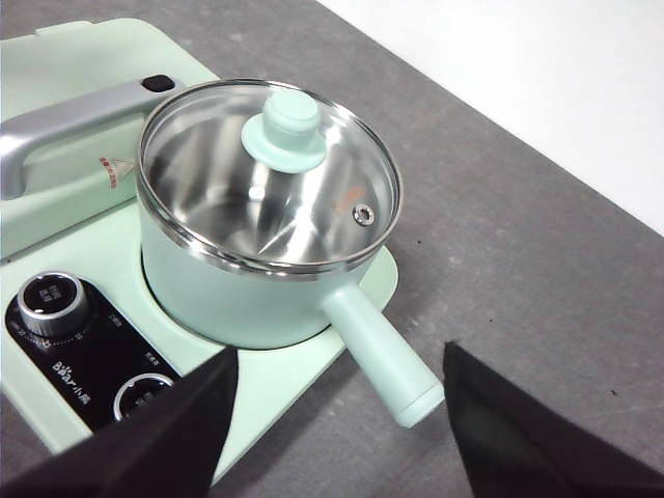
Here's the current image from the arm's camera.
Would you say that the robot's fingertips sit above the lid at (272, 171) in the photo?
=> No
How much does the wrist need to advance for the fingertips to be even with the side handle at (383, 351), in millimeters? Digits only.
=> 110
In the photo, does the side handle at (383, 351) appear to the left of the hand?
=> No
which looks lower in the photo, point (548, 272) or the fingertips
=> The fingertips
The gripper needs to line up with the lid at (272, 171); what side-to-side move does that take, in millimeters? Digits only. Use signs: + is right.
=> -39
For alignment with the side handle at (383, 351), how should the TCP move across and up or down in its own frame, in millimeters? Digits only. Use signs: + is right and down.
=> 22, 71
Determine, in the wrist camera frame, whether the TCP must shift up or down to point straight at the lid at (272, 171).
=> up
